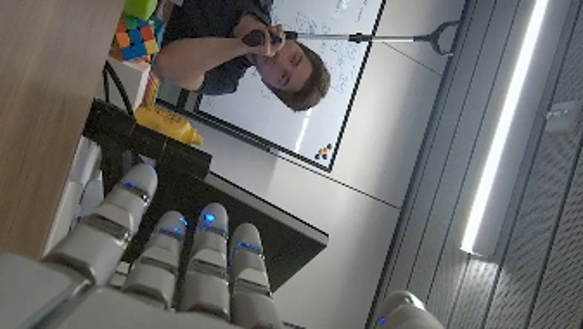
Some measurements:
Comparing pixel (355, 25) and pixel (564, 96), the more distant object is pixel (355, 25).
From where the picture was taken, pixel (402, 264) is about 8 feet away.
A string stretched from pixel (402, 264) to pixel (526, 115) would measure 3 feet.
